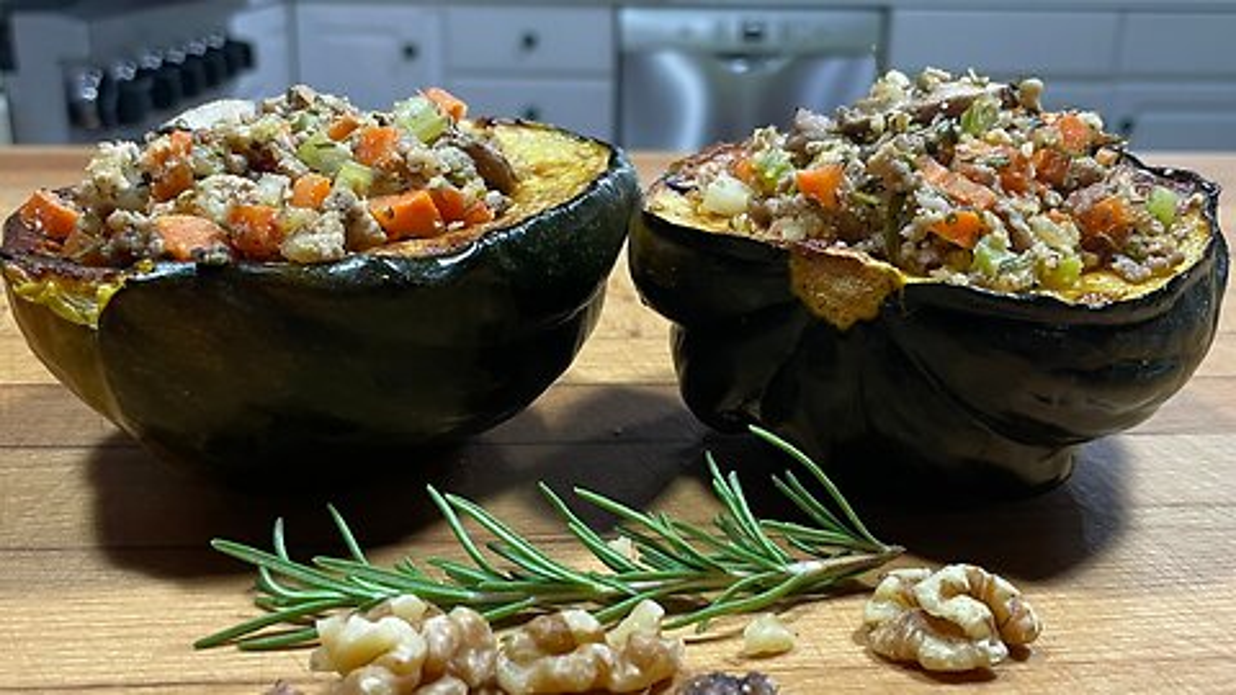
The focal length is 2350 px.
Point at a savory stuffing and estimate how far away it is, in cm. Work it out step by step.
Position in the image: (951, 189)
Endpoints: (683, 163), (1198, 209)
Apparent size = √((1198 - 683)² + (209 - 163)²) = 517 px
Actual size ≈ 10.3 cm
Depth = focal length × actual size / apparent size = 2350 × 10.3 / 517 = 46.8 cm
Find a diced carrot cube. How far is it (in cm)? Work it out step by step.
Position in the image: (408, 214)
Endpoints: (369, 209), (444, 222)
Apparent size = √((444 - 369)² + (222 - 209)²) = 76 px
Actual size ≈ 1.5 cm
Depth = focal length × actual size / apparent size = 2350 × 1.5 / 76 = 46.4 cm
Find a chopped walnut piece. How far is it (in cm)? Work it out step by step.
Position in the image: (948, 619)
Endpoints: (863, 616), (1041, 624)
Apparent size = √((1041 - 863)² + (624 - 616)²) = 178 px
Actual size ≈ 3.2 cm
Depth = focal length × actual size / apparent size = 2350 × 3.2 / 178 = 42.2 cm
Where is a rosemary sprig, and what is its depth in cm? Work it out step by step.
Position in the image: (552, 583)
Endpoints: (196, 644), (892, 546)
Apparent size = √((892 - 196)² + (644 - 546)²) = 703 px
Actual size ≈ 13.0 cm
Depth = focal length × actual size / apparent size = 2350 × 13.0 / 703 = 43.5 cm
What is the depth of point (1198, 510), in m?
0.479
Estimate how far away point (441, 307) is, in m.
0.451
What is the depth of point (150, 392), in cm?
44.9
